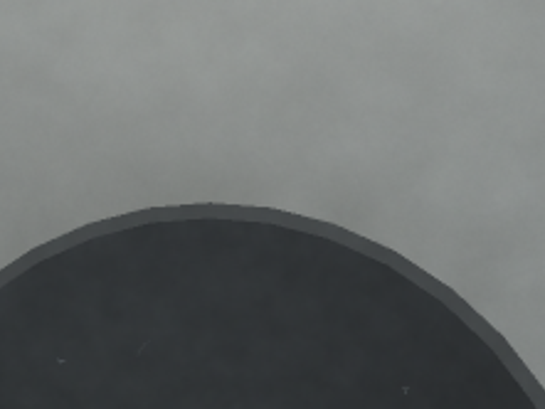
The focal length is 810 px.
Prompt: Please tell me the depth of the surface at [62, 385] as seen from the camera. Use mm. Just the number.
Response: 177

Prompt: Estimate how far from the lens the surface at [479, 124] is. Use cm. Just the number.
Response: 20.8

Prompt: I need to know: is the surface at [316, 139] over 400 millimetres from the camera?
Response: no

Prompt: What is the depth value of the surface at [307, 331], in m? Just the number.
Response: 0.178

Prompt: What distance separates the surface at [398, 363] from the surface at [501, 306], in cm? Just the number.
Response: 3.9

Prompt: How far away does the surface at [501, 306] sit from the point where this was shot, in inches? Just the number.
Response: 7.7

